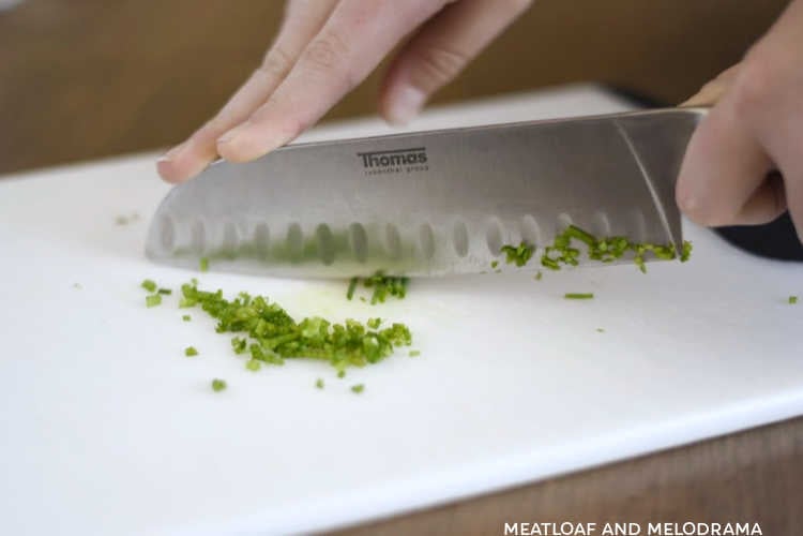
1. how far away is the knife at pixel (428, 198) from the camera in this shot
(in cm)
Around 40.1cm.
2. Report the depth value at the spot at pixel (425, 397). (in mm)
The depth is 358mm.
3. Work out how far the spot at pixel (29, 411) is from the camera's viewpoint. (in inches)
The spot at pixel (29, 411) sits about 14.0in away.
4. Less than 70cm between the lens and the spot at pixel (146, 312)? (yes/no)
Yes
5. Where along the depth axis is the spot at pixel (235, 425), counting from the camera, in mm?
350mm.
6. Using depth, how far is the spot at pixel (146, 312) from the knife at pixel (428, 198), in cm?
That's roughly 9.7cm.
